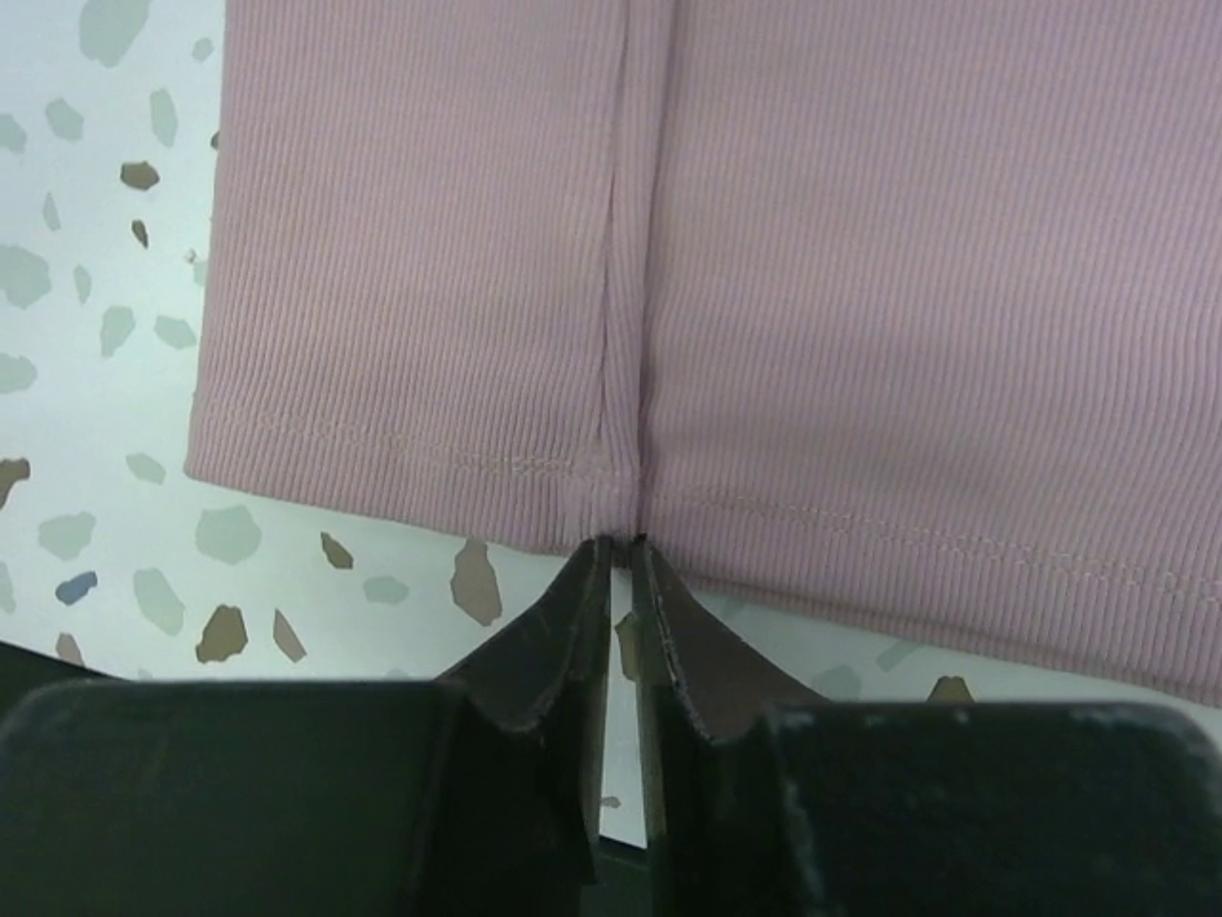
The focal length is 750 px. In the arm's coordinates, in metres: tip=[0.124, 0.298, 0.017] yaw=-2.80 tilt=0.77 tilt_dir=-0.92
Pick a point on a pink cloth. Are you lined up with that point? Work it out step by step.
Pink cloth: at (829, 295)
Going straight down, the gripper lands at: (624, 556)
Gap right in the picture ≈ 0.037 m
Gap up in the picture ≈ 0.051 m
Picture right, in the arm's axes = (cos(yaw), sin(yaw)) = (cos(-2.80), sin(-2.80)) = (-0.942, -0.335)
Picture up, in the arm's axes = (-sin(yaw), cos(yaw)) = (0.335, -0.942)
Move = gap right · picture right + gap up · picture up = 0.037 · (-0.942, -0.335) + 0.051 · (0.335, -0.942) = (-0.018, -0.060) m
New position = tip + move = (0.124, 0.298) + (-0.018, -0.060) = (0.106, 0.238) m
Length of the move = √((-0.018)² + (-0.060)²) = 0.063 m
Lined up (within 0.02 m)? 0.063 ≥ 0.02, so no
